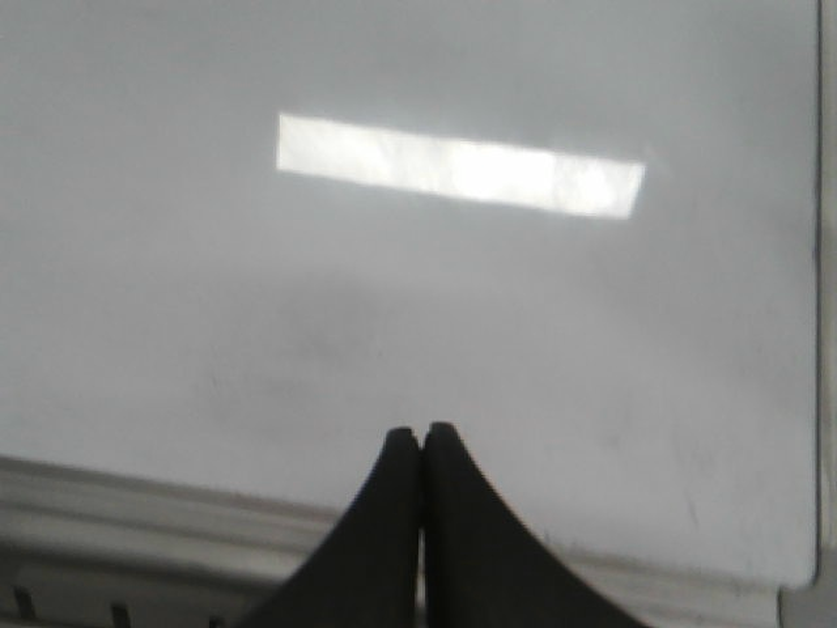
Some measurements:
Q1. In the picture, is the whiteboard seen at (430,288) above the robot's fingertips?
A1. yes

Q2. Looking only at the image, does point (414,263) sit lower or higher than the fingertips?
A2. higher

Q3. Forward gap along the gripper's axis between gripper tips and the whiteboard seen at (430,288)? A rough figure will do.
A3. ~0.08 m

